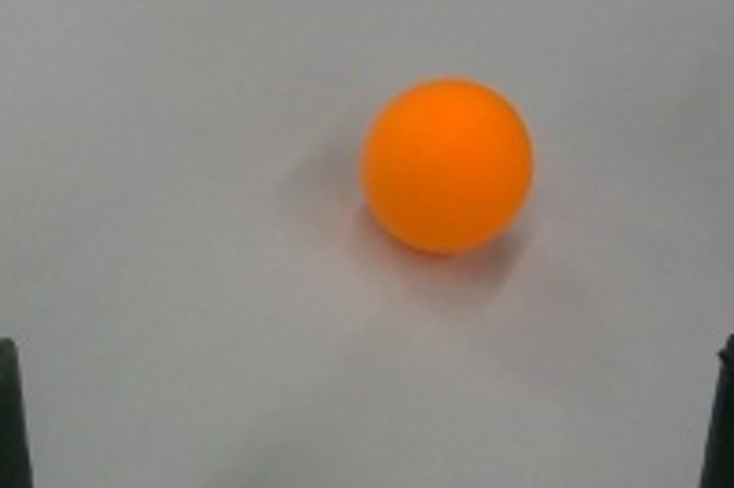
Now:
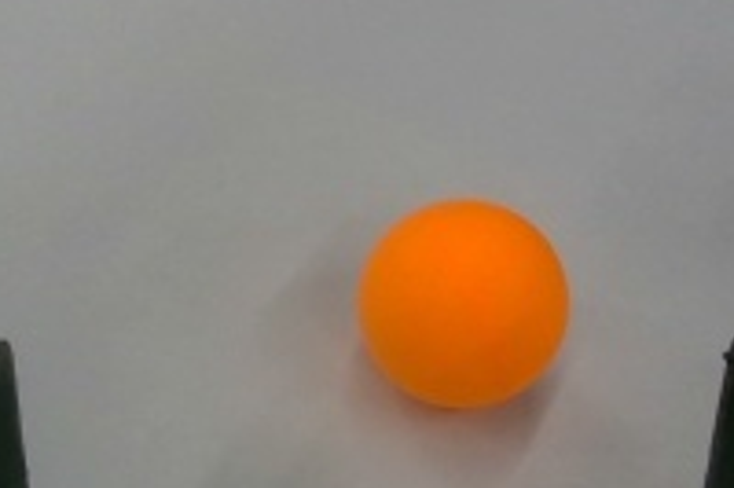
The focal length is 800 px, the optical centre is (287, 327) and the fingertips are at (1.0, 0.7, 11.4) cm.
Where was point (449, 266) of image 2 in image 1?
[438, 127]
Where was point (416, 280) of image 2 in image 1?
[411, 139]
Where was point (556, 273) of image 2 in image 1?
[525, 142]
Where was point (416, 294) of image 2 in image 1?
[411, 150]
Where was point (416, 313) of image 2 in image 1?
[411, 166]
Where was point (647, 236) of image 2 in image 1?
[608, 136]
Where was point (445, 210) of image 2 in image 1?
[435, 88]
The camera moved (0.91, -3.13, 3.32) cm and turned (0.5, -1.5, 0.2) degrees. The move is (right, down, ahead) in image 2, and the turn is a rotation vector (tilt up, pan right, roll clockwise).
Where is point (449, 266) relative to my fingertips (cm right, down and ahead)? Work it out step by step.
Same point in image 1: (438, 127)
Lens distortion: small
With the camera's turn undone = (438, 127) rotated by (-0.5, 1.5, -0.2) degrees = (459, 133)
Disparity in y = 133 - 266 = -133 px
Pixels from centre = 133 - 327 = -194 px
Depth = (focal length * move down - pixels from centre * move ahead) / disparity = (800 * (-3.13) - (-194) * 3.32) / (-133) = (-2504 - (-644.08)) / (-133) = -1859.92 / (-133) = 14.0 cm
Right of the camera = (x - centre x) * depth / focal length = (449 - 287) * 14.0 / 800 = 2.8 cm
Down from the camera = (y - centre y) * depth / focal length = (266 - 327) * 14.0 / 800 = -1.1 cm
From the fingertips = (right, down, depth) - fingertips = (2.8, -1.1, 14.0) - (1.0, 0.7, 11.4) = (1.8, -1.8, 2.6) cm
Would the fingertips close on that exact spot? no
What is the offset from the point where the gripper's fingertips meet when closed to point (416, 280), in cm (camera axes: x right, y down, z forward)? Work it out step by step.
Same point in image 1: (411, 139)
Lens distortion: small
With the camera's turn undone = (411, 139) rotated by (-0.5, 1.5, -0.2) degrees = (432, 145)
Disparity in y = 145 - 280 = -135 px
Pixels from centre = 145 - 327 = -182 px
Depth = (focal length * move down - pixels from centre * move ahead) / disparity = (800 * (-3.13) - (-182) * 3.32) / (-135) = (-2504 - (-604.24)) / (-135) = -1899.76 / (-135) = 14.1 cm
Right of the camera = (x - centre x) * depth / focal length = (416 - 287) * 14.1 / 800 = 2.3 cm
Down from the camera = (y - centre y) * depth / focal length = (280 - 327) * 14.1 / 800 = -0.8 cm
From the fingertips = (right, down, depth) - fingertips = (2.3, -0.8, 14.1) - (1.0, 0.7, 11.4) = (1.3, -1.5, 2.7) cm
Would the fingertips close on that exact spot? no
